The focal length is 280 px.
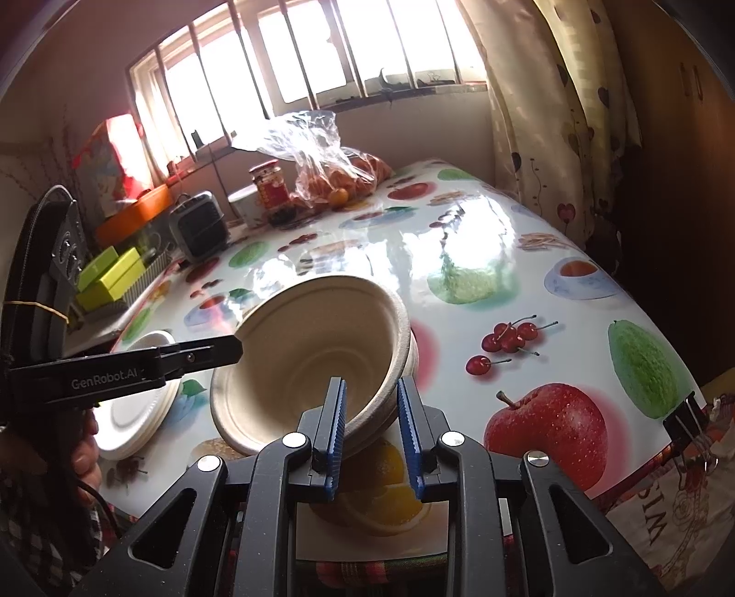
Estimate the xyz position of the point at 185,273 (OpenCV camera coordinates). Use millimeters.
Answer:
(-390, -81, 516)

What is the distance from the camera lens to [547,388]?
15.9 centimetres

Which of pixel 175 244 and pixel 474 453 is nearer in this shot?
pixel 474 453

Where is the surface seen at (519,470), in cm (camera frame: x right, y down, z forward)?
(4.3, 4.5, 6.2)

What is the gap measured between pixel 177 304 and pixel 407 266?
391 mm

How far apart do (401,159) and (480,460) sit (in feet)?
2.628

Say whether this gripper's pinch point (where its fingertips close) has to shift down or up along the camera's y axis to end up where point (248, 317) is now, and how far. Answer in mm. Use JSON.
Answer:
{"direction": "up", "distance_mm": 32}

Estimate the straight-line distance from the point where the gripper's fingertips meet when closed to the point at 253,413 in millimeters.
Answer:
82

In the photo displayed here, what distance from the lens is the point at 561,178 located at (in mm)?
425

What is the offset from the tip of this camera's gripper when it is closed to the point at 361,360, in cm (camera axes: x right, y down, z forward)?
(-0.5, -0.4, 5.6)

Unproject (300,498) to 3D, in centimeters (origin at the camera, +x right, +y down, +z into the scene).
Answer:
(-1.8, 5.0, 6.2)

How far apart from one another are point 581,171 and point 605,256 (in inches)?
10.90

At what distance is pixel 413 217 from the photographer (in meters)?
0.414

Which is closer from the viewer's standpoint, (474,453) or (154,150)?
(474,453)

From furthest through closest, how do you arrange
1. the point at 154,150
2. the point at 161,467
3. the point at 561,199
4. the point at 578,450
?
the point at 154,150, the point at 561,199, the point at 161,467, the point at 578,450

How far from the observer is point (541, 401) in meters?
0.154

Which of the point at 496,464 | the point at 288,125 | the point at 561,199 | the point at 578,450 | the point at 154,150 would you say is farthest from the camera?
the point at 154,150

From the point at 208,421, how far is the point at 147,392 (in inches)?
5.33

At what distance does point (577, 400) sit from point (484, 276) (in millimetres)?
155

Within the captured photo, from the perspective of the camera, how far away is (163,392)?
21.7cm

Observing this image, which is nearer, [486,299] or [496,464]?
[496,464]

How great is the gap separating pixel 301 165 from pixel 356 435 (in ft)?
1.890

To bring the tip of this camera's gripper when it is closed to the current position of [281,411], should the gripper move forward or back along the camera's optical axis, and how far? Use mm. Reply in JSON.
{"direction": "forward", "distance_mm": 46}

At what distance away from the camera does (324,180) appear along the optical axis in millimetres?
525

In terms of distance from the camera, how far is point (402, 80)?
2.017ft

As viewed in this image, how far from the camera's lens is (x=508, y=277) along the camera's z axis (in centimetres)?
25.3

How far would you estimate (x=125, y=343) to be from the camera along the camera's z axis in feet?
1.216
